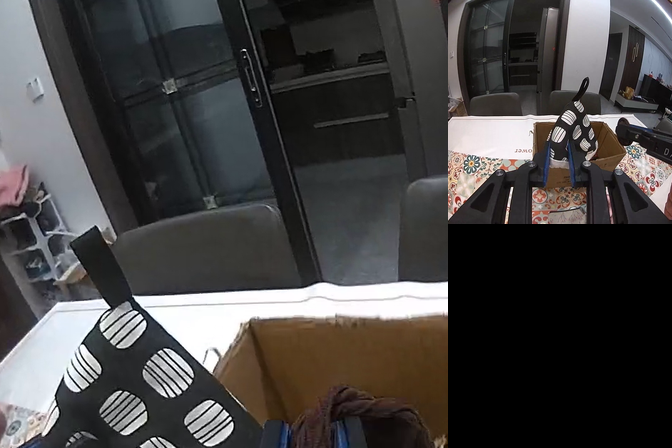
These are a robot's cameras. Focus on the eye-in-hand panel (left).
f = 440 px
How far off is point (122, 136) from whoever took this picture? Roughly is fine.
1.9 m

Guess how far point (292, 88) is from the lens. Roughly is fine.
3.3 m

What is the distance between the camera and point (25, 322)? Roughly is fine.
2.1 m

